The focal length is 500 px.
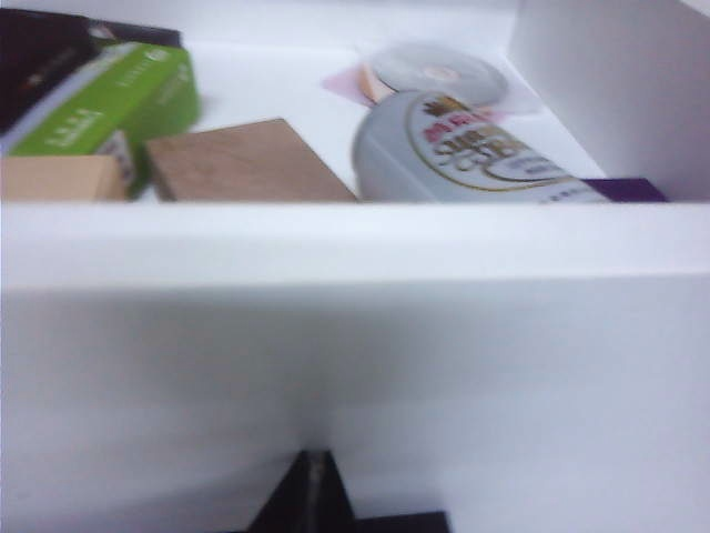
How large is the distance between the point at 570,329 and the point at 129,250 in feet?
0.232

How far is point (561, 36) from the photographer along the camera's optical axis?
15.32 inches

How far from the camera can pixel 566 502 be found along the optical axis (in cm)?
13.0

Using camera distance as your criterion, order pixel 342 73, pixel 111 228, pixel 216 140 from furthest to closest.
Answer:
pixel 342 73 > pixel 216 140 > pixel 111 228

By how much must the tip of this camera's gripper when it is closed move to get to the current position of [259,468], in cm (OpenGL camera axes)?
(-1.2, -0.2, -0.5)

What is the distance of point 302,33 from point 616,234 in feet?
1.332

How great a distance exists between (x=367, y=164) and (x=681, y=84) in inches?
8.03

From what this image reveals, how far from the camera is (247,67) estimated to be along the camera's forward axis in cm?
40.9

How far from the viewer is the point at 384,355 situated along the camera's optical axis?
85 mm

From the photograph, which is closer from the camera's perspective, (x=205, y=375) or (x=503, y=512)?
(x=205, y=375)

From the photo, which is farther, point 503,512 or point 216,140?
point 216,140

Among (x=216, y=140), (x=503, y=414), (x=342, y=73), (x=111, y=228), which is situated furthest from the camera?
(x=342, y=73)

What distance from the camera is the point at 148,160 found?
0.896ft

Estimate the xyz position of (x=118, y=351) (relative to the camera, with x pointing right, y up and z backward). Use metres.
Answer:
(-0.037, -0.012, -0.075)

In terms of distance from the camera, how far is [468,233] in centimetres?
8.1

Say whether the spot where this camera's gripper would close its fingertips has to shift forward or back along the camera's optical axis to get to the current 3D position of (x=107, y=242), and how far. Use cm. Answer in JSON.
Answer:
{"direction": "back", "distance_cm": 2.4}

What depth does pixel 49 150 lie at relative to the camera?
21.8 centimetres

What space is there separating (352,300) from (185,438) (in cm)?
4.3

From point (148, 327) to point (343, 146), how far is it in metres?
0.283

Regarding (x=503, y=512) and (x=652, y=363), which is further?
(x=503, y=512)

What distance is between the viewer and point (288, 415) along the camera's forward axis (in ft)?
0.300

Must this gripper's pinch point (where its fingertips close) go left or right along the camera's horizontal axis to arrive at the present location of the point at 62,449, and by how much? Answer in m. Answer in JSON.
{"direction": "left", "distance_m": 0.044}

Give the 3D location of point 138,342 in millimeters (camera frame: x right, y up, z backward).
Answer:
(-33, -11, -74)

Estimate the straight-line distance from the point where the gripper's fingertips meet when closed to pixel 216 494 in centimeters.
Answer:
2.5

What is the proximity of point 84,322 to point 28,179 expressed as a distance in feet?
0.423

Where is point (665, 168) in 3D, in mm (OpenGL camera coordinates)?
(177, 59, -299)

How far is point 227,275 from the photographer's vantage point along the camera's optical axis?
0.070 m
